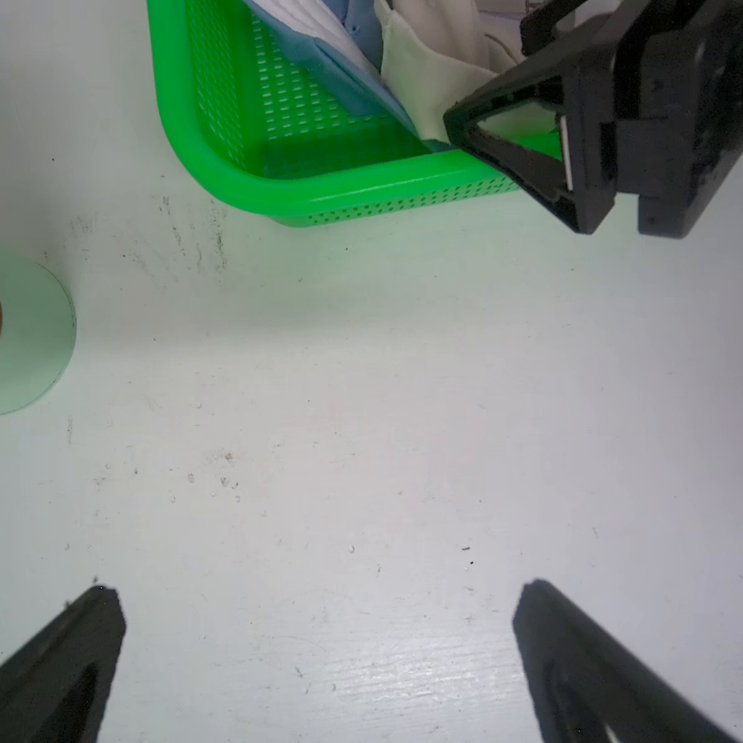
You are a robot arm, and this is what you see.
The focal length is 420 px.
range to the green basket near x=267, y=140 from gripper tips: 297 millimeters.
